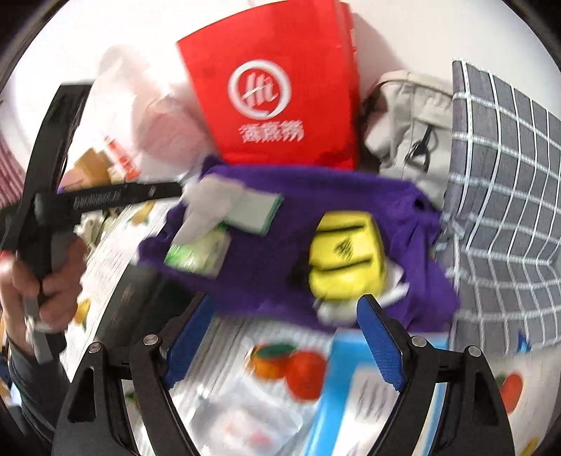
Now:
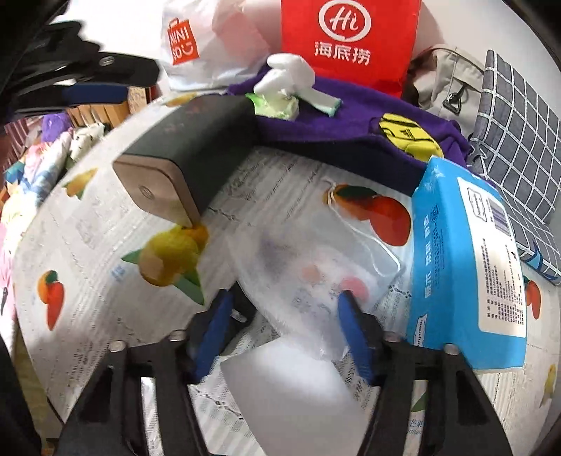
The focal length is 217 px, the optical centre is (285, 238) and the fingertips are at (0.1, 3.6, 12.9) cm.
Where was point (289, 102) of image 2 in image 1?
[212, 243]
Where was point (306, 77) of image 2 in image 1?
[228, 198]
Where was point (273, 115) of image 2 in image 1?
[197, 269]
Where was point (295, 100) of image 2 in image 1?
[219, 235]
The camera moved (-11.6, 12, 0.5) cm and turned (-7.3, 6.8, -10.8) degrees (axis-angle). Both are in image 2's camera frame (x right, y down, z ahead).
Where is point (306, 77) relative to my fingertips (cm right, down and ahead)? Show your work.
In image 1: (228, 198)
Lens distortion: too large to triangulate
Estimated depth ≈ 22.7 cm
Right of the camera ≈ 2.8 cm
Down from the camera ≈ -21.3 cm
Offset = (right, down, depth) - fingertips = (2.8, -21.3, 22.7) - (0.1, 3.6, 12.9) = (2.7, -24.9, 9.8) cm
If I closed now, would that point be between the fingertips? no
